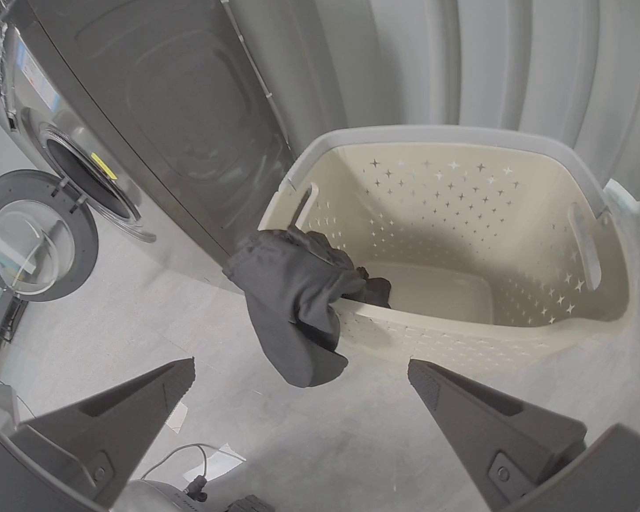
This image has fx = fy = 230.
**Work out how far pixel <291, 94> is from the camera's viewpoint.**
Roughly 59 cm

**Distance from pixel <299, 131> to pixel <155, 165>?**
Roughly 51 cm

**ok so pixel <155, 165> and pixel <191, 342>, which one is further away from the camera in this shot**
Pixel <191, 342>

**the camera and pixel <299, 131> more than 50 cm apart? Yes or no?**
Yes

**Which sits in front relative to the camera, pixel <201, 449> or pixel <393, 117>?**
Pixel <201, 449>

